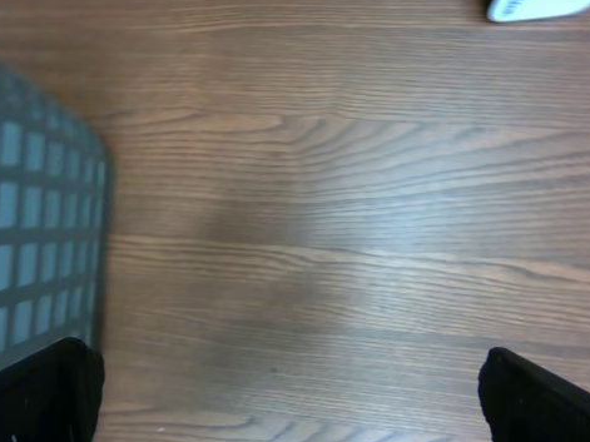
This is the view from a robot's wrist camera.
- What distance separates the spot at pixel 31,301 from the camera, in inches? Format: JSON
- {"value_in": 10.3}
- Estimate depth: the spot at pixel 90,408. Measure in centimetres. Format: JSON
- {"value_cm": 9.6}
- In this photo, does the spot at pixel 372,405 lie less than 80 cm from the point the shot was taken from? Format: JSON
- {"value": true}
